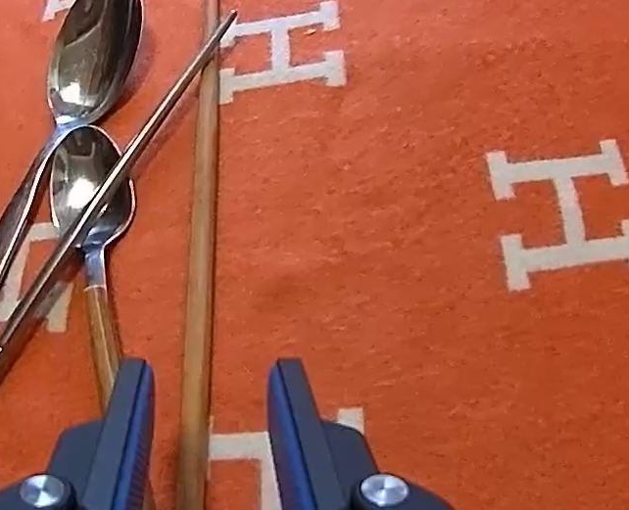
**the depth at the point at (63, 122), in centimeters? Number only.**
19.9

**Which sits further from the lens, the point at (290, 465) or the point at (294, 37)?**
point at (294, 37)

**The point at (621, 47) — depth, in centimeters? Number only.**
19.0

